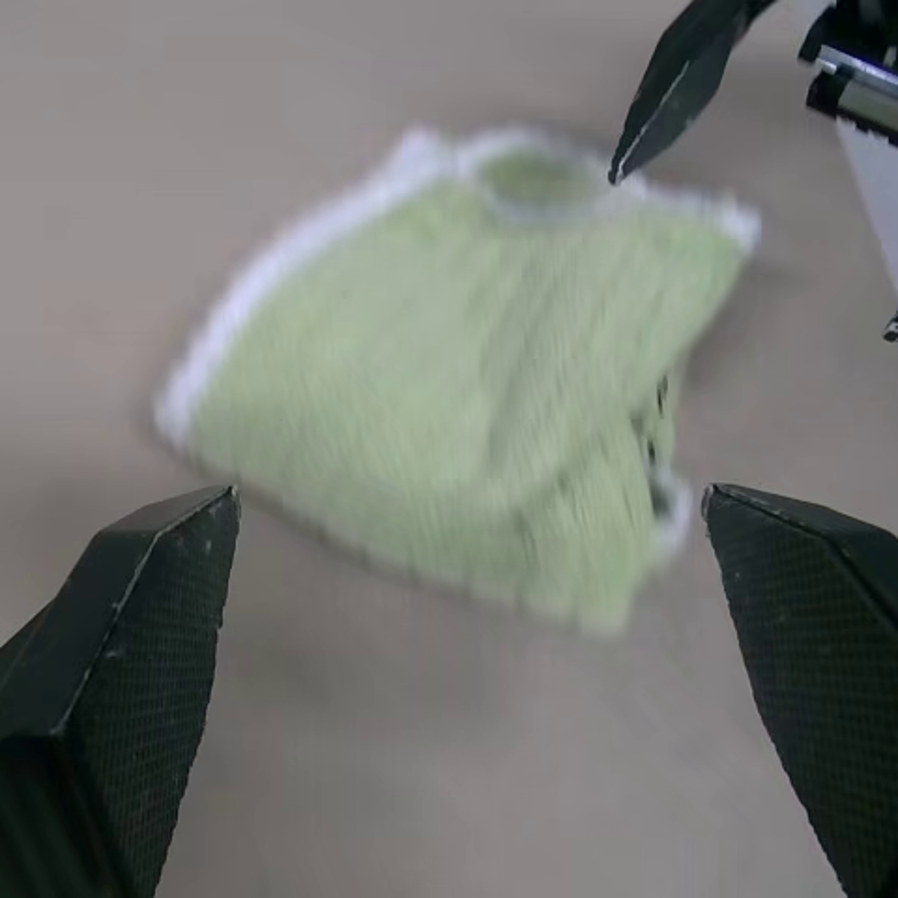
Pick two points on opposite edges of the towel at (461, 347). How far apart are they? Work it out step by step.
True size ~ 13.9 cm
Endpoints: (242, 271), (675, 422)
Apparent size = sqrt((675 - 242)**2 + (422 - 271)**2) = 459 px
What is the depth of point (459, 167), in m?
0.27
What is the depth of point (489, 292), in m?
0.23
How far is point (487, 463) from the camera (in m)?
0.19
